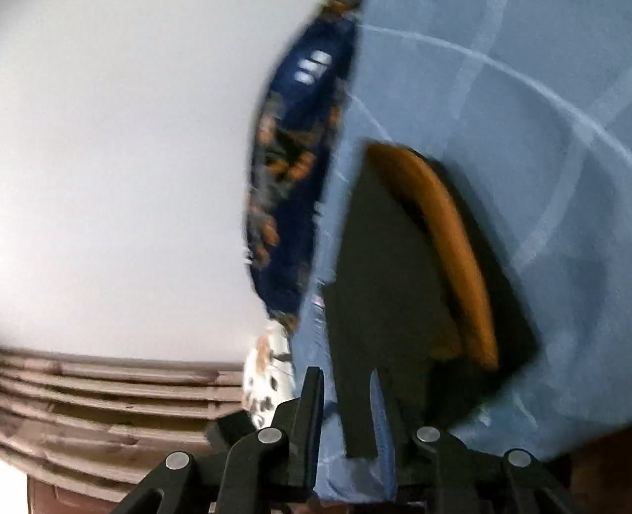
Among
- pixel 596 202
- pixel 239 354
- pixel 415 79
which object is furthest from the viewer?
pixel 239 354

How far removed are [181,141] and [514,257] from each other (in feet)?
2.408

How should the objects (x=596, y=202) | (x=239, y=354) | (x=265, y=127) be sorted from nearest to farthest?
(x=596, y=202) < (x=265, y=127) < (x=239, y=354)

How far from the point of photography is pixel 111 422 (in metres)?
1.041

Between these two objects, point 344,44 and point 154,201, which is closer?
point 344,44

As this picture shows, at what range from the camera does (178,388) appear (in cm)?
123.1

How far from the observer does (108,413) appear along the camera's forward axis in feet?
3.440

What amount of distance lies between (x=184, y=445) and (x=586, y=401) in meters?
1.433

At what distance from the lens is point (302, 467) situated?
6.3 cm

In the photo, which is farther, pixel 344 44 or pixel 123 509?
pixel 344 44

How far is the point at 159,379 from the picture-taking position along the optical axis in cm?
125.0

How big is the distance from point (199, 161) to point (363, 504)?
0.814 metres

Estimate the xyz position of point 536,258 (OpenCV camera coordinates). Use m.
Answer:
(0.113, -0.003, 0.129)

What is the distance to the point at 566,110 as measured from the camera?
4.05 inches

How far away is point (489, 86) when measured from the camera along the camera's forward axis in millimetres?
160

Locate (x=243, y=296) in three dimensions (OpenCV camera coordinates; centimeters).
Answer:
(-26.2, 13.6, 107.1)

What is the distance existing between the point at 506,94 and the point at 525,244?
0.322 ft

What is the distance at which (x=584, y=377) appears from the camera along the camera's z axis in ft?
0.288

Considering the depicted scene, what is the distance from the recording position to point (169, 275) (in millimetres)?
952

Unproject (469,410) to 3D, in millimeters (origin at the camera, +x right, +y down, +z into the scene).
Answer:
(97, 96, 159)

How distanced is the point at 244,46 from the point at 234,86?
0.095 m

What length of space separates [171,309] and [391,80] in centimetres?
106.8
